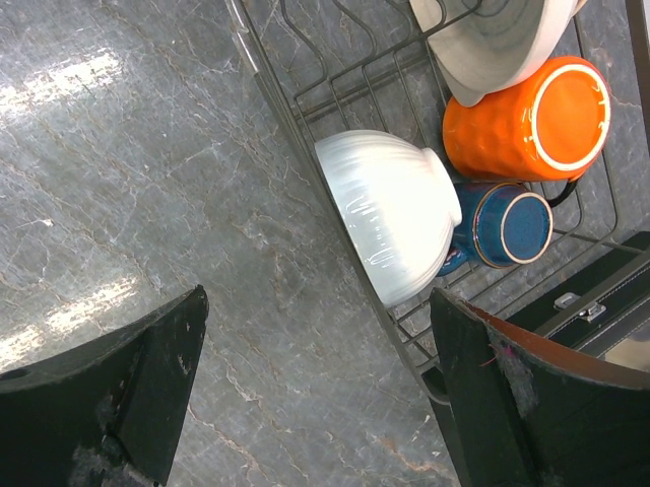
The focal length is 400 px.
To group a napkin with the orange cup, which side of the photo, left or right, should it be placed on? right
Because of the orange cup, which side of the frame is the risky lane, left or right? right
